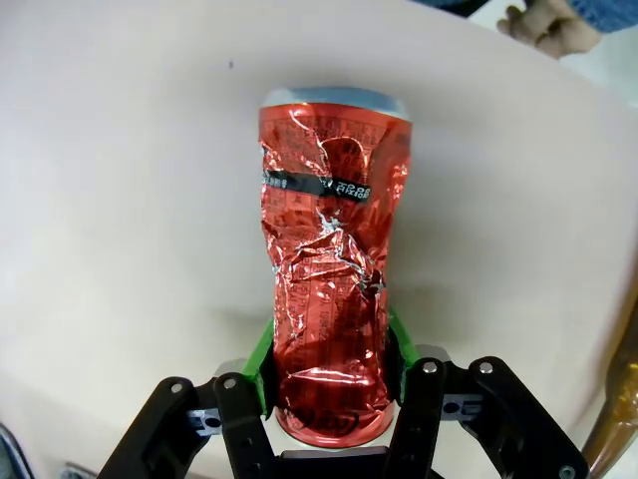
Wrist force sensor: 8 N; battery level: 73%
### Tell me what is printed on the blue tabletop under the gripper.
The tabletop is whitish, not blue, with no visible print.

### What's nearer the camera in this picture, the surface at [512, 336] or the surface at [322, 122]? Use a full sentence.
Of the two, the surface at [512, 336] and the surface at [322, 122], the one nearest the camera is the surface at [322, 122].

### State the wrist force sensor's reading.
8 N

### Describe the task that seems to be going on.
A gripper seems to be picking up a crushed drink can from a table.

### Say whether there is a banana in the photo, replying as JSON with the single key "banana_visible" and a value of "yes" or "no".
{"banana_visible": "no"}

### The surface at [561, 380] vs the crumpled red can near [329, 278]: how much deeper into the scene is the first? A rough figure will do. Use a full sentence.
The extra depth of the surface at [561, 380] over the crumpled red can near [329, 278] is 4 centimeters.

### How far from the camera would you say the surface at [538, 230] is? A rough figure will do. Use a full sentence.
The estimated depth of the surface at [538, 230] from the camera is 13 centimeters.

